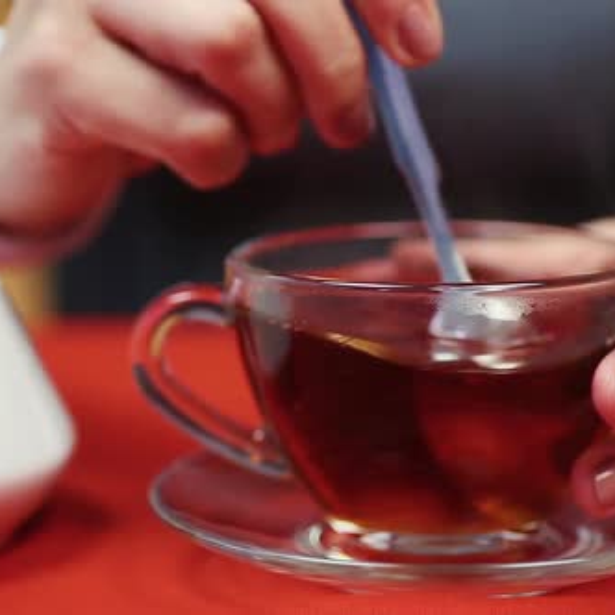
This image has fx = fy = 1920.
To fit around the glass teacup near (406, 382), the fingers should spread 10.2 cm.
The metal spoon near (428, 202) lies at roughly 47.8 cm from the camera.
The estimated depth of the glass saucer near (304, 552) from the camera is 42.9 cm.
